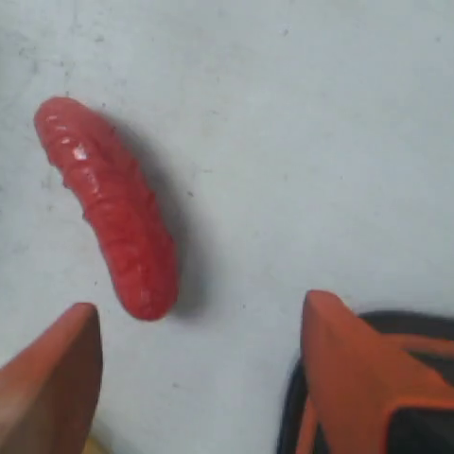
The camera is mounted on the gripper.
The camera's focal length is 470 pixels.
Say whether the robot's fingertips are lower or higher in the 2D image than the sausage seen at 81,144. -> lower
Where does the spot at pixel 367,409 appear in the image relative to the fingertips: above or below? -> below
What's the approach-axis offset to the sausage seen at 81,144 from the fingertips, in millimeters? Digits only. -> 64
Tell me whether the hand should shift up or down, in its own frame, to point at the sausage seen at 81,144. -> up
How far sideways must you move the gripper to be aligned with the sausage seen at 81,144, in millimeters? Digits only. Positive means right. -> -43
